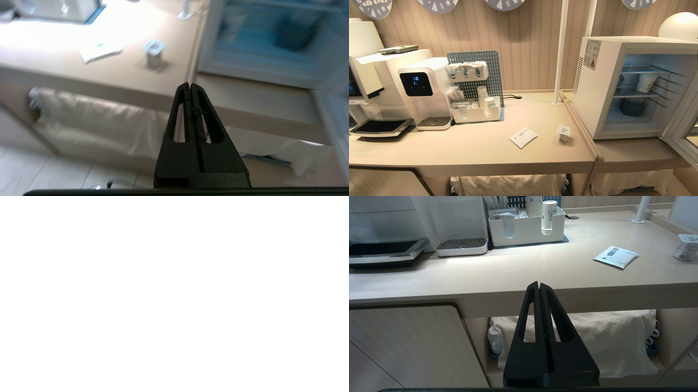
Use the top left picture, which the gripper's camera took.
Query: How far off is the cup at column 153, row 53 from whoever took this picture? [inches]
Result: 20.9 in
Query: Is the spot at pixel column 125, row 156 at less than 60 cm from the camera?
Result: no
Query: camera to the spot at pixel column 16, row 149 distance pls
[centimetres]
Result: 126.3 cm
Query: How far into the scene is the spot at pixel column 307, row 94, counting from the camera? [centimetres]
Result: 52.2 cm
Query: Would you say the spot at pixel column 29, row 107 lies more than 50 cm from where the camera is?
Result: yes
